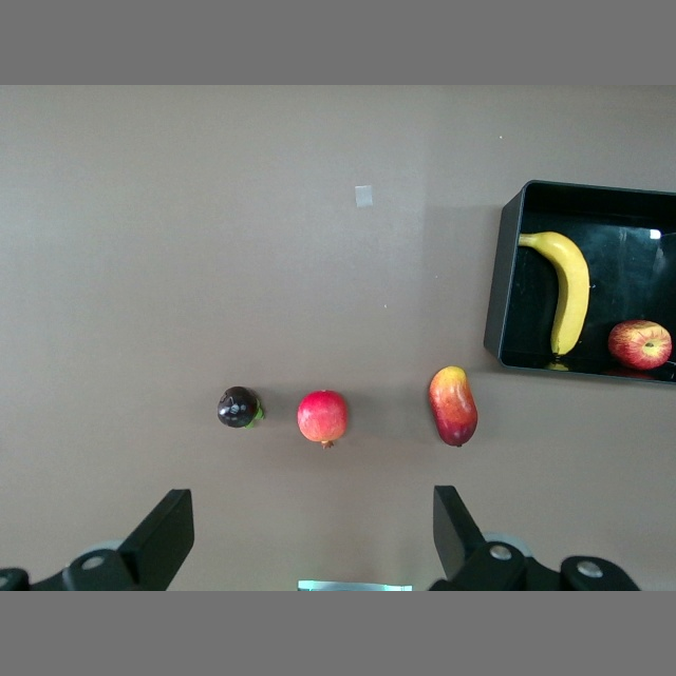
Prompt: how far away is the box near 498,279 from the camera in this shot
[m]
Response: The box near 498,279 lies at roughly 0.588 m from the camera.

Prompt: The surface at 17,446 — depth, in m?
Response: The surface at 17,446 has a depth from the camera of 0.685 m.

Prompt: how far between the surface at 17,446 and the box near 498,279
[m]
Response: Between the surface at 17,446 and the box near 498,279, the distance is 0.824 m.

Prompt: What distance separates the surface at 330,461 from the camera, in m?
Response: The surface at 330,461 has a depth from the camera of 0.670 m.

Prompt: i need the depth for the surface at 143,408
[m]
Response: From where the picture was taken, the surface at 143,408 is about 0.668 m away.

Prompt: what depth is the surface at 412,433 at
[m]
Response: The surface at 412,433 lies at roughly 0.658 m from the camera.

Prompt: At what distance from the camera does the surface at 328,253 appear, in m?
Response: From the viewpoint of this photo, the surface at 328,253 is 0.623 m away.

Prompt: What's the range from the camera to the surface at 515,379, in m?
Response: The estimated depth of the surface at 515,379 from the camera is 0.641 m.

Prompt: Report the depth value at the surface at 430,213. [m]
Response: Measured from the camera, the surface at 430,213 is 0.610 m away.

